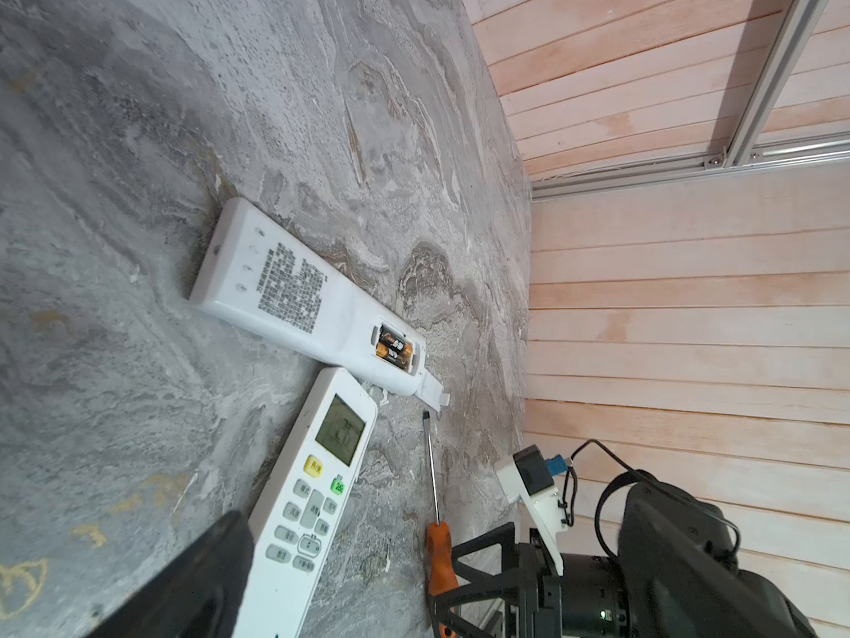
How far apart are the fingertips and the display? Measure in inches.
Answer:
5.6 in
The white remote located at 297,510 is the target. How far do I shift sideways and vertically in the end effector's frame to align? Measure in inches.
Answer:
2.6 in left, 3.2 in down
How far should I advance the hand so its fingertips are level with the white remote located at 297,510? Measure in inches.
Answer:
2.7 in
